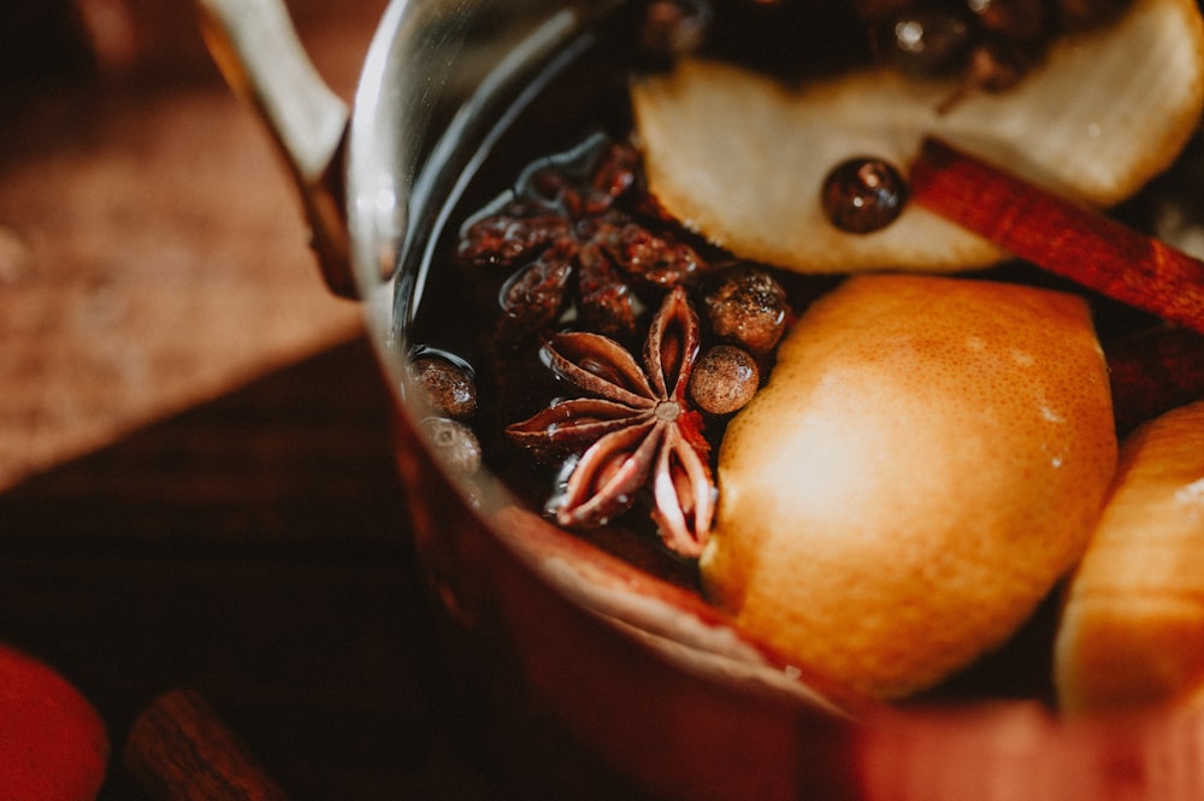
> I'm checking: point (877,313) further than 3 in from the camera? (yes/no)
Yes
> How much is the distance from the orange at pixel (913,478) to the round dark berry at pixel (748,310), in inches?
1.2
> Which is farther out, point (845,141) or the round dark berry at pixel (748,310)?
point (845,141)
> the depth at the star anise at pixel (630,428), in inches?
6.0
